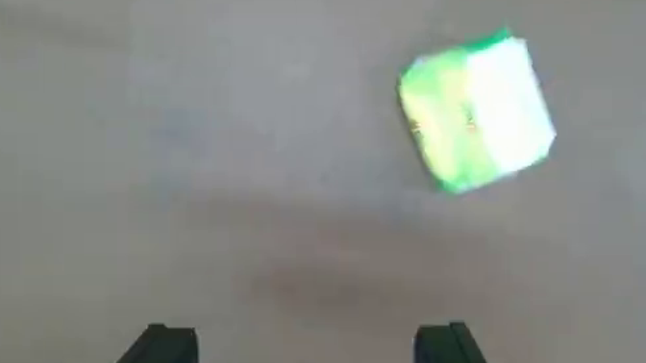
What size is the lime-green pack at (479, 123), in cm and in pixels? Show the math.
True span: about 12.7 cm
Opposite edges: (453, 46), (498, 179)
Span in the image = sqrt((498 - 453)^2 + (179 - 46)^2) = 140 px
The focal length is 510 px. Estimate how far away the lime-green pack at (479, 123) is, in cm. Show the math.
Depth = focal length * true span / span in the image = 510 * 12.7 / 140 = 46.3 cm
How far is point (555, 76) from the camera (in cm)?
52.7
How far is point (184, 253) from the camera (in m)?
0.509
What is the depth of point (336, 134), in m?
0.514
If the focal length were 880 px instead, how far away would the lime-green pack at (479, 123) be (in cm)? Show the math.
Depth = focal length * true span / span in the image = 880 * 12.7 / 140 = 79.8 cm
